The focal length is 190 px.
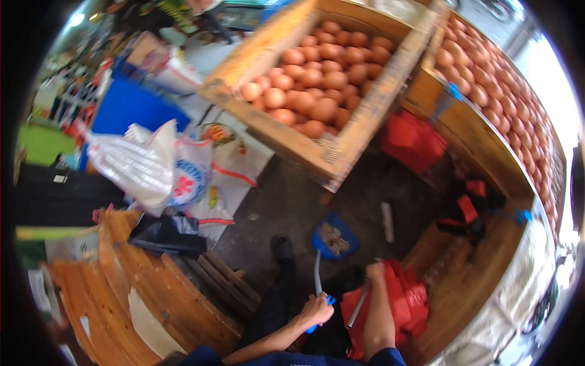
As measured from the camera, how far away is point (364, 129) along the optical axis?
25.4 centimetres

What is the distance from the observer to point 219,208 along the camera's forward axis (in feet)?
3.716

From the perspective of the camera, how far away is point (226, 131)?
928 millimetres

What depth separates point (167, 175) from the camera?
627 mm

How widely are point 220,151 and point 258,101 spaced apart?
25.09 inches

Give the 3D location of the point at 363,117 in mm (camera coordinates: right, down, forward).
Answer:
(92, -105, 247)

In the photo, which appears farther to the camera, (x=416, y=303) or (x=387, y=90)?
(x=416, y=303)

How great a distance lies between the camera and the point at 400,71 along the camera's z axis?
25.2 cm

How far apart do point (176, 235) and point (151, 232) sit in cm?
19.4

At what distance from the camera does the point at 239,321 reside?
1089 millimetres

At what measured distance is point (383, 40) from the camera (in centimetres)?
32.2

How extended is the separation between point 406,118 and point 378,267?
0.489 meters

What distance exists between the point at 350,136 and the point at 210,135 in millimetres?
935

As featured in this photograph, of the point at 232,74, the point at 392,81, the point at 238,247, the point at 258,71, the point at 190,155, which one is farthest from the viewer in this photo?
the point at 238,247

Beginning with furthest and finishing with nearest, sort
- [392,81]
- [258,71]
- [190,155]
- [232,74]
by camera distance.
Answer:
1. [190,155]
2. [258,71]
3. [232,74]
4. [392,81]

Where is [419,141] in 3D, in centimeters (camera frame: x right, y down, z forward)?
(35.5, -14.3, 46.1)

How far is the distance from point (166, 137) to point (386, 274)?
106.1cm

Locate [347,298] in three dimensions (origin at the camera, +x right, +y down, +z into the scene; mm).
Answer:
(191, 430, 634)

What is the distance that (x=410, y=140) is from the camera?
0.482m

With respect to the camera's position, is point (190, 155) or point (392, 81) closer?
point (392, 81)

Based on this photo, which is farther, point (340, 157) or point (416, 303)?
point (416, 303)

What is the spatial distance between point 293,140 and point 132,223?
0.980 m

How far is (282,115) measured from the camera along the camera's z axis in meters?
0.371
